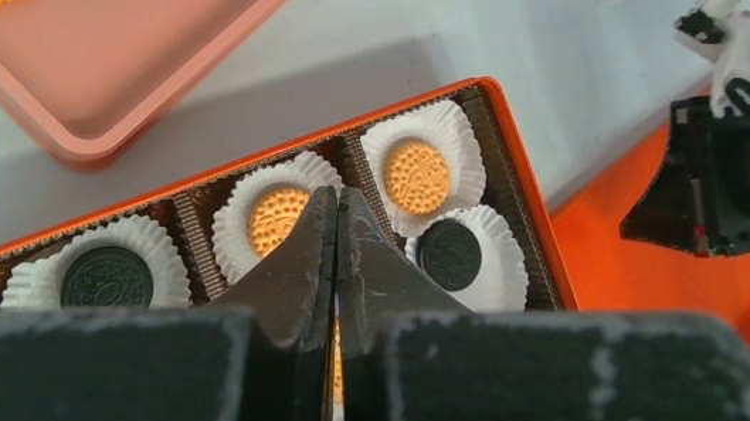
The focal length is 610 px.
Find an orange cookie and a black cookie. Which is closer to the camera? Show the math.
Orange cookie: at (414, 170), depth: about 40.7 cm
Black cookie: at (109, 277), depth: about 32.0 cm
Compare the depths: 32.0 < 40.7
Closer to the camera: black cookie
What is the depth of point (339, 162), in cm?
37.0
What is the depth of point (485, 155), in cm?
41.3
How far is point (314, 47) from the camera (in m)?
0.41
